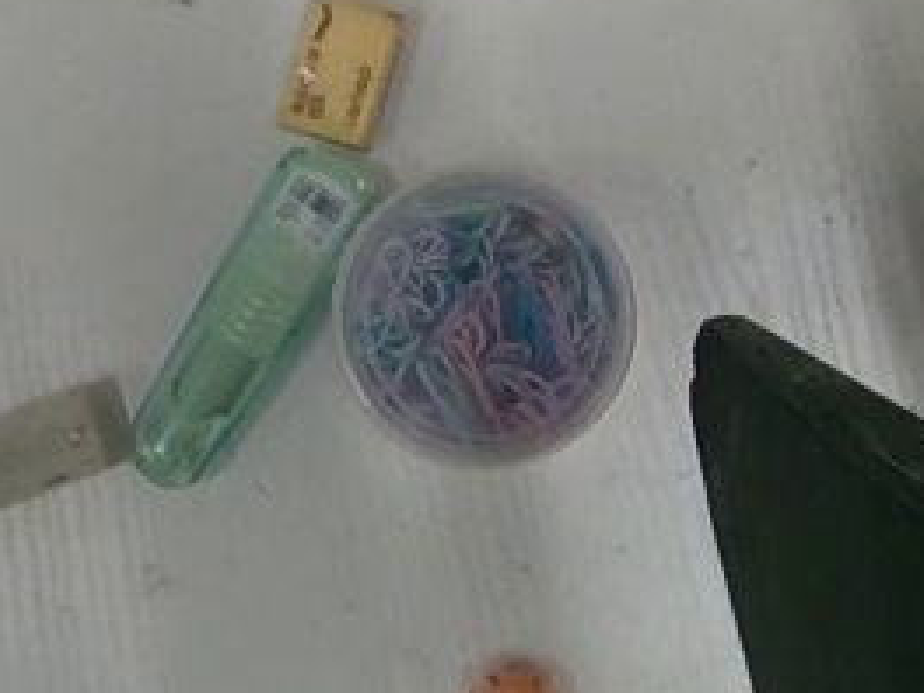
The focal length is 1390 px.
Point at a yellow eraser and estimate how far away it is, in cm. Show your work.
Position in the image: (351, 40)
Opposite edges: (323, 139), (361, 4)
Span in pixels = √((361 − 323)² + (139 − 4)²) = 140 px
True span ≈ 3.2 cm
Distance = focal length × true span ÷ span in pixels = 1390 × 3.2 ÷ 140 = 31.8 cm
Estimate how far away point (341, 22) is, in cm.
32.1
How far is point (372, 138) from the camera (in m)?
0.326
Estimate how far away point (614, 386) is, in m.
0.268
